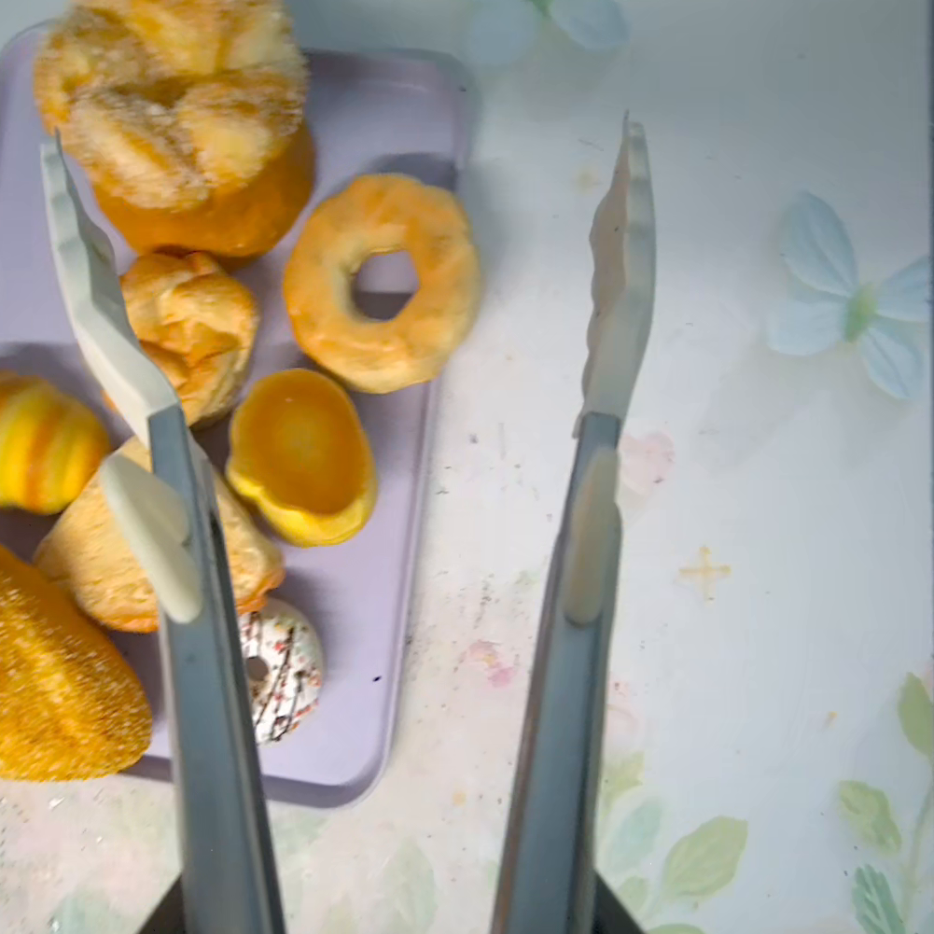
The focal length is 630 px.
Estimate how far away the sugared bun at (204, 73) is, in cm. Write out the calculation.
Real span: about 12.0 cm
Opposite edges: (37, 105), (302, 56)
Span in pixels = sqrt((302 - 37)^2 + (105 - 56)^2) = 269 px
Depth = focal length * real span / span in pixels = 630 * 12.0 / 269 = 28.1 cm
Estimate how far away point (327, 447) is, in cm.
30.2
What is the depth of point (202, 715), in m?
0.079
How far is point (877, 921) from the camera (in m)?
0.332
